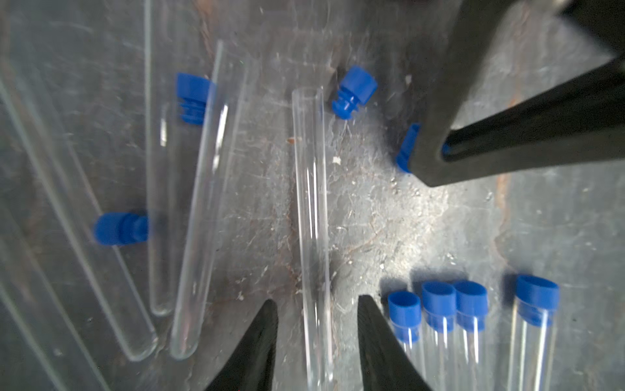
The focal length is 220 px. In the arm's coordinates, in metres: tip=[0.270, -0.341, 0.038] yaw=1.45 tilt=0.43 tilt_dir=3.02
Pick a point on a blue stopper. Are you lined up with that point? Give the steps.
Blue stopper: pixel (359, 86)
Going straight down, the gripper lands at: (315, 287)
Gap right in the image ≈ 0.021 m
Gap up in the image ≈ 0.095 m
Image right, in the arm's axes = (cos(yaw), sin(yaw)) = (cos(1.45), sin(1.45)) = (0.121, 0.993)
Image up, in the arm's axes = (-sin(yaw), cos(yaw)) = (-0.993, 0.121)
Move = gap right × image right + gap up × image up = 0.021 × (0.121, 0.993) + 0.095 × (-0.993, 0.121) = (-0.092, 0.032) m
New position = tip + move = (0.270, -0.341) + (-0.092, 0.032) = (0.178, -0.309) m
Distance to move = √((-0.092)² + 0.032²) = 0.097 m
Lined up (within 0.02 m)? 0.097 ≥ 0.02, so no
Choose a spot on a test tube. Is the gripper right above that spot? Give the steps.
Test tube: pixel (537, 299)
Going straight down, the gripper lands at: (315, 287)
Gap right in the image ≈ 0.108 m
Gap up in the image ≈ -0.001 m
Image right, in the arm's axes = (cos(yaw), sin(yaw)) = (cos(1.45), sin(1.45)) = (0.121, 0.993)
Image up, in the arm's axes = (-sin(yaw), cos(yaw)) = (-0.993, 0.121)
Move = gap right × image right + gap up × image up = 0.108 × (0.121, 0.993) + (-0.001) × (-0.993, 0.121) = (0.014, 0.107) m
New position = tip + move = (0.270, -0.341) + (0.014, 0.107) = (0.284, -0.234) m
Distance to move = √(0.014² + 0.107²) = 0.108 m
Lined up (within 0.02 m)? 0.108 ≥ 0.02, so no
